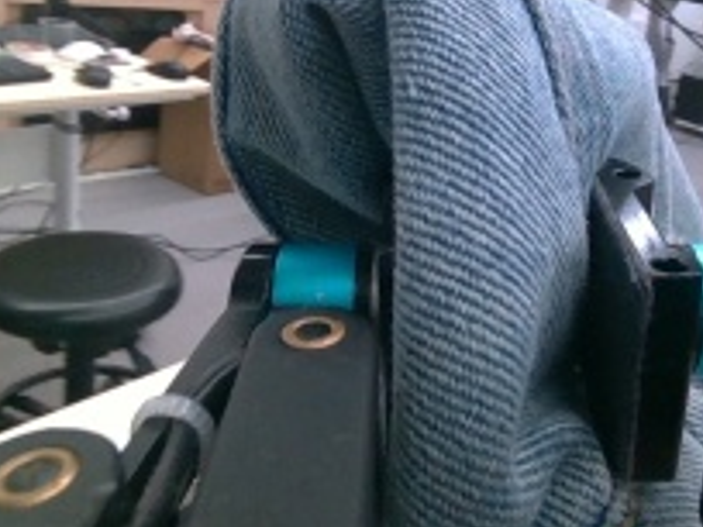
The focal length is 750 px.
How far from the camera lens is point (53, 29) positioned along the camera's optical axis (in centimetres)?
172.0

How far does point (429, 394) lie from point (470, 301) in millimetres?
11

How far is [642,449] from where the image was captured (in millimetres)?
85

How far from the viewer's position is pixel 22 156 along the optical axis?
1905 millimetres

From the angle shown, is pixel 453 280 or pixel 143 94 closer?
pixel 453 280

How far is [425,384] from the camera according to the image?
0.257 feet

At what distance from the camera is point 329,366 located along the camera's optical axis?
0.07 meters

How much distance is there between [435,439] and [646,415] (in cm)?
2.5

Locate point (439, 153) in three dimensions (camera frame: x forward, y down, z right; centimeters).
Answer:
(7.6, -1.1, 0.9)

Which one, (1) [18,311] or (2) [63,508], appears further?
(1) [18,311]

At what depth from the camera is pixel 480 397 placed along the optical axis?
78 mm

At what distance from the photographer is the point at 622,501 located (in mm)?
90

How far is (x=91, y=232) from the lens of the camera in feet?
4.47

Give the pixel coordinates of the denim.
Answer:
(473,225)

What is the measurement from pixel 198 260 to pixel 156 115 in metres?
0.83

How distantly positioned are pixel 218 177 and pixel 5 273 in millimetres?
1573

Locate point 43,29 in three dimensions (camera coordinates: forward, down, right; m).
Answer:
(1.715, -0.525, -0.681)
